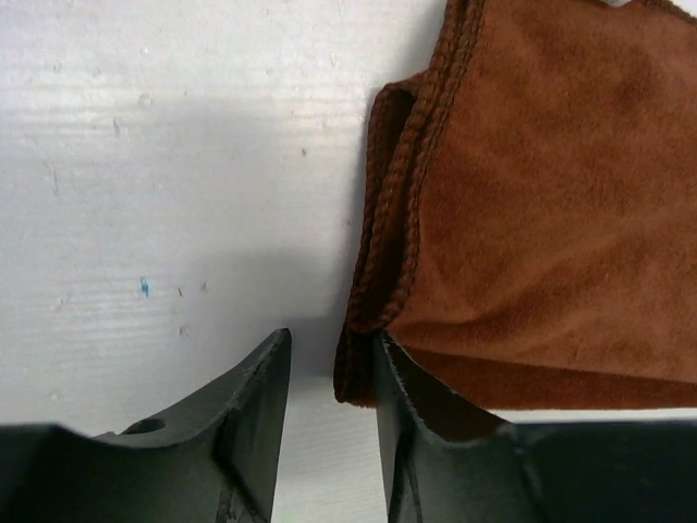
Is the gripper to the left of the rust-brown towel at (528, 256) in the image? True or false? true
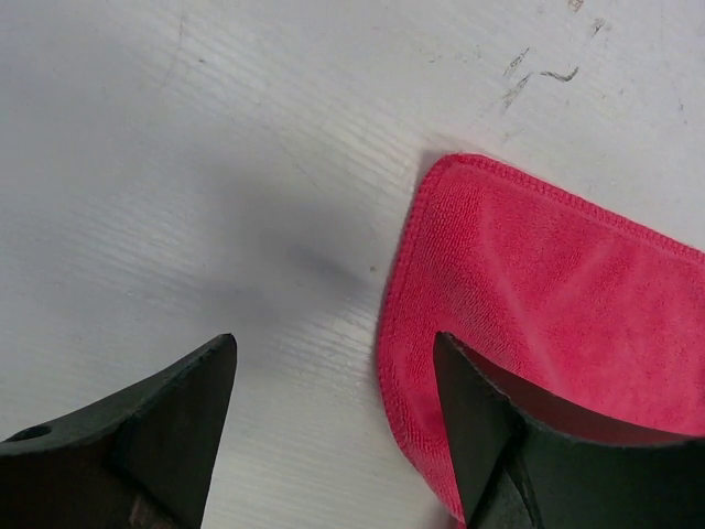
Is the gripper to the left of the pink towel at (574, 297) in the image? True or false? true
